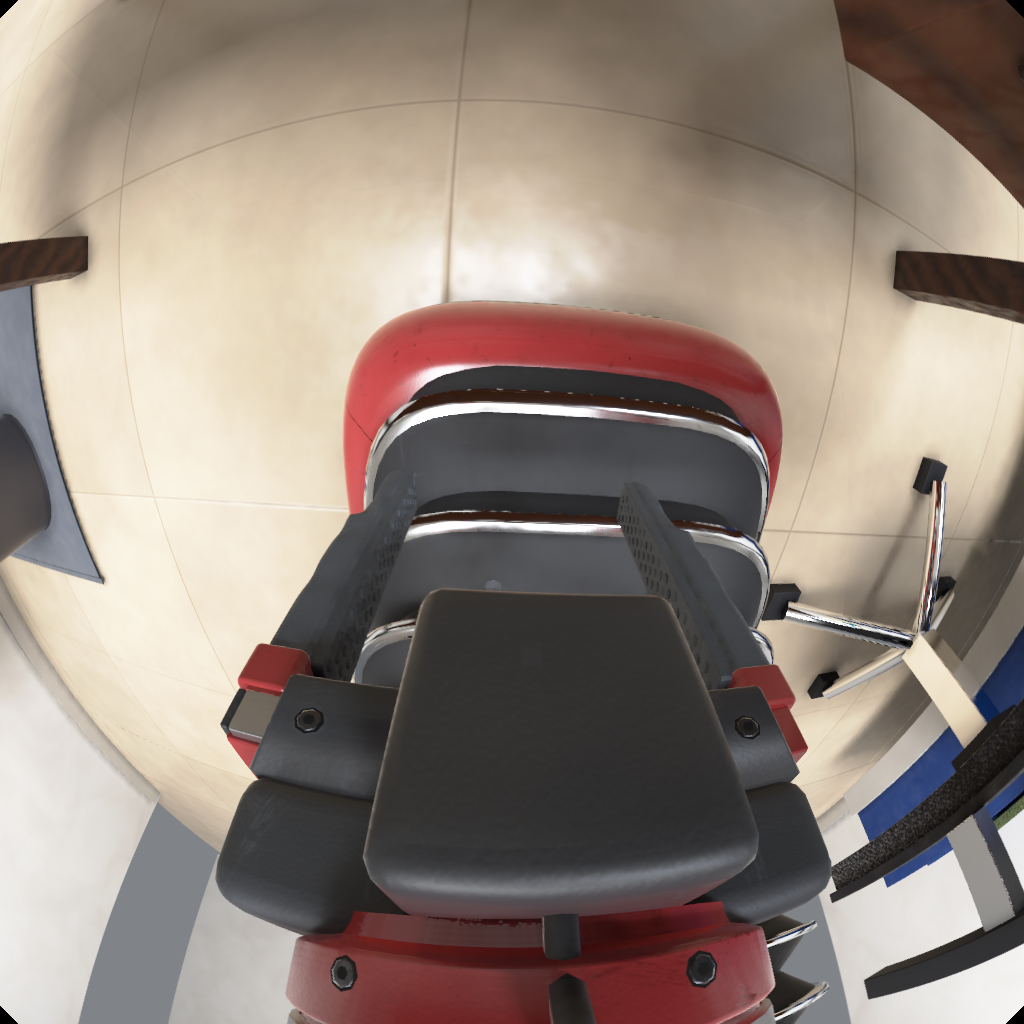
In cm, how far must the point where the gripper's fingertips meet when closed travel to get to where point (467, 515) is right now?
12.5

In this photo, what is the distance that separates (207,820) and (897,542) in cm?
342.0

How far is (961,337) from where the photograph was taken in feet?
1.479

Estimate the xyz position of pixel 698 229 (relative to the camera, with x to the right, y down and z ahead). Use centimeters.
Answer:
(24.6, -37.2, 44.2)

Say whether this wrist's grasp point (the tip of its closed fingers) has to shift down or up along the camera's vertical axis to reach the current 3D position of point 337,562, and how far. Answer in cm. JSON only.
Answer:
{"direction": "down", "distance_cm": 2.0}

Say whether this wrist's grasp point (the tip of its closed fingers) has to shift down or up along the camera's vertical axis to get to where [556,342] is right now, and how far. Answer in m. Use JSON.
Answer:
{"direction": "up", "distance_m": 0.125}

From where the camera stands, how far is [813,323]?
0.487 meters

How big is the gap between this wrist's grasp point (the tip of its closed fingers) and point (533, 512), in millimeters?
122

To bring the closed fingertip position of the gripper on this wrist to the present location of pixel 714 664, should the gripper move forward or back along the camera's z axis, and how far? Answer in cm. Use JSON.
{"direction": "back", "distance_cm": 8.7}

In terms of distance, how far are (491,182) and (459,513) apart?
0.434 metres

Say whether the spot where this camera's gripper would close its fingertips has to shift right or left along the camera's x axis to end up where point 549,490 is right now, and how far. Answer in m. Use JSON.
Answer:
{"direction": "right", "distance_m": 0.024}

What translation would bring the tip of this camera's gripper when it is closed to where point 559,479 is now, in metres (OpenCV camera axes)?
(0.032, -0.017, 0.140)

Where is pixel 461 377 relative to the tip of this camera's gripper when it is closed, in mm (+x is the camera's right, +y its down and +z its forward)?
(-41, -95, 143)

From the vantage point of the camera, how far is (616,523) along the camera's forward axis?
0.289 metres

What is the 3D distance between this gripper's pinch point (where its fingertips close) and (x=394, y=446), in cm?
17.8

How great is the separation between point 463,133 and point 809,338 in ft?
1.846

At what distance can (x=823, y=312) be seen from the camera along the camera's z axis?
477 millimetres

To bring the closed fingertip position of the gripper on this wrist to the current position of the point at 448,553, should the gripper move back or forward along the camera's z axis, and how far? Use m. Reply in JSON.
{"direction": "forward", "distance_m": 0.123}

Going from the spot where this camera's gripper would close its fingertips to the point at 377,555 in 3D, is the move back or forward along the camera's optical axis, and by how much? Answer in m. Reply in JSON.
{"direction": "back", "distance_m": 0.054}

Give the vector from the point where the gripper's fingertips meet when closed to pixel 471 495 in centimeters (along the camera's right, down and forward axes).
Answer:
(-3.2, -0.5, 13.8)
